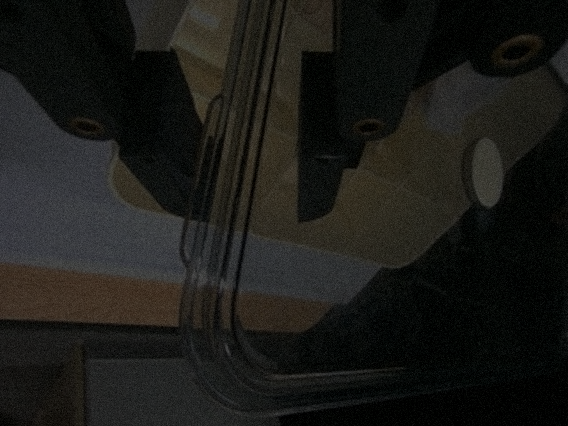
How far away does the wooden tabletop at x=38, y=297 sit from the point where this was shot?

35.7 cm.

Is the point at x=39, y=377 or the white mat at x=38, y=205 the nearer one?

The white mat at x=38, y=205.

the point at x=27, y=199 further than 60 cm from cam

No.

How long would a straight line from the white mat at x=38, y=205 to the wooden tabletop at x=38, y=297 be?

12.8 cm.

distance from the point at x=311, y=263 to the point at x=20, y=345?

143.9 cm.

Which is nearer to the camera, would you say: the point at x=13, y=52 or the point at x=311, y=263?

The point at x=13, y=52.

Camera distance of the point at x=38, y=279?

34.3 cm.

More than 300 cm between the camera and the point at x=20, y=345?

No.

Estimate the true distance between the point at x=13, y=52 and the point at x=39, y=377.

169.4 cm.

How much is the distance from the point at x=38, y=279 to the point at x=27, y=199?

10.7 cm.

